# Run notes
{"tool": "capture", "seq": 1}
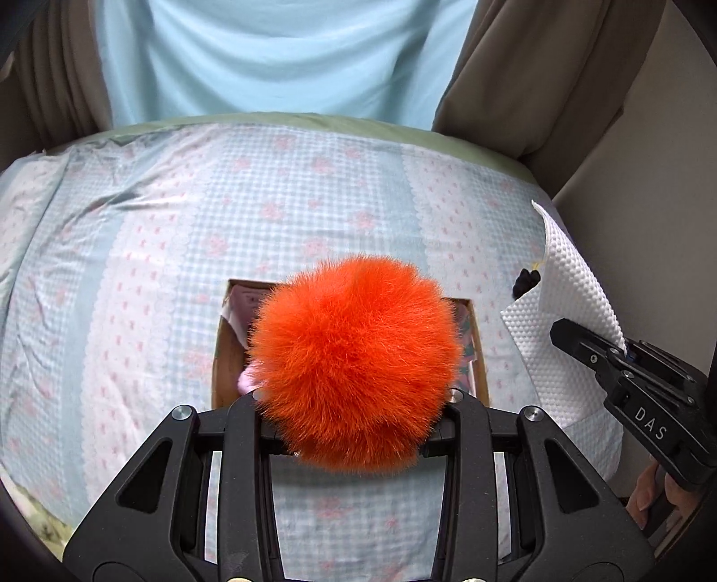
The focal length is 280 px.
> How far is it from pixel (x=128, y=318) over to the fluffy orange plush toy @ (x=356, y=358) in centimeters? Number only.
45.2
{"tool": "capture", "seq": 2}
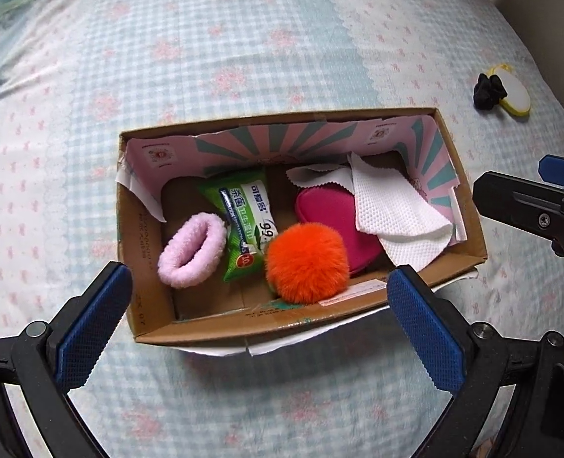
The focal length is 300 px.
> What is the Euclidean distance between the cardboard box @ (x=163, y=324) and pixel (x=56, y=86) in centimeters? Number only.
37.7
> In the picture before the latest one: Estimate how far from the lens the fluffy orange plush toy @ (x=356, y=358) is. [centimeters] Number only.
6.8
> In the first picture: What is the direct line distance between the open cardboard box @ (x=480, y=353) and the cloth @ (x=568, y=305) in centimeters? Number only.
21.7
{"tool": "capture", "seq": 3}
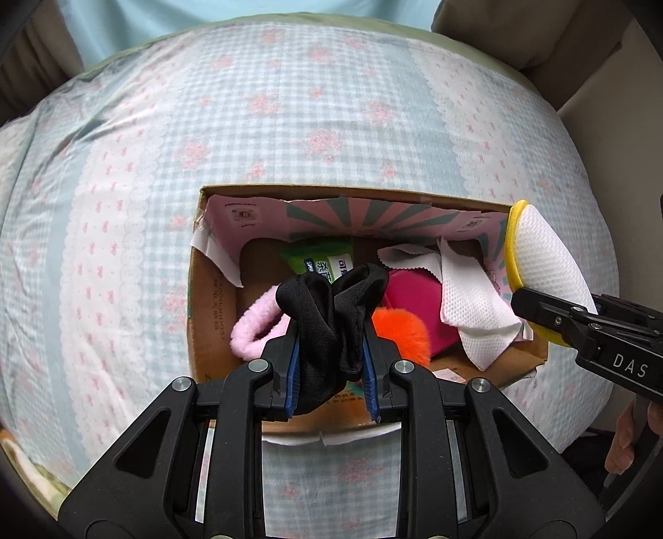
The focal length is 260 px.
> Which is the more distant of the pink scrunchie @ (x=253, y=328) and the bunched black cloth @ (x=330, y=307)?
pink scrunchie
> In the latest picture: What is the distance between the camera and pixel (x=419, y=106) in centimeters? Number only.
35.1
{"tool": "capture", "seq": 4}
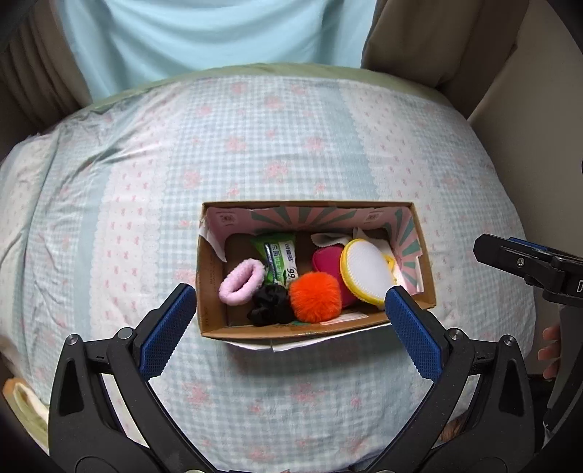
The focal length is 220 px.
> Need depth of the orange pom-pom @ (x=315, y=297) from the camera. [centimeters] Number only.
27.6
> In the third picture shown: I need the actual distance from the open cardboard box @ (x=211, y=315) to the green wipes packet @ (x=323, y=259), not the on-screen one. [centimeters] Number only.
10.9
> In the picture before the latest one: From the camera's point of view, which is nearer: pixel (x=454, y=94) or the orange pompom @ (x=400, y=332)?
orange pompom @ (x=400, y=332)
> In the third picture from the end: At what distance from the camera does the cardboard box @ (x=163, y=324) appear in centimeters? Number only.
24.6
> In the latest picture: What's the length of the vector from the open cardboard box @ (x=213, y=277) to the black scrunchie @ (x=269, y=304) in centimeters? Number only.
8.5
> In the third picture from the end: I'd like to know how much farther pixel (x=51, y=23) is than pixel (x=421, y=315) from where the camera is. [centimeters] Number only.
24.5
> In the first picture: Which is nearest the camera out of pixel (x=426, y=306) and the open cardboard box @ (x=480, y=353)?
pixel (x=426, y=306)
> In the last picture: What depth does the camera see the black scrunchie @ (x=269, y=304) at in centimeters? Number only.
28.4
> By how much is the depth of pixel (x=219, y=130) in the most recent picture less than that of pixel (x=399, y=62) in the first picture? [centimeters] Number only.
25.1
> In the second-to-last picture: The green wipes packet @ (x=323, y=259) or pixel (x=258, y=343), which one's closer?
pixel (x=258, y=343)
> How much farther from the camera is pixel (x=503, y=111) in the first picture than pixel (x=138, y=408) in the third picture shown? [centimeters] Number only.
45.4
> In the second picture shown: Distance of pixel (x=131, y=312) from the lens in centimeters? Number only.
19.9
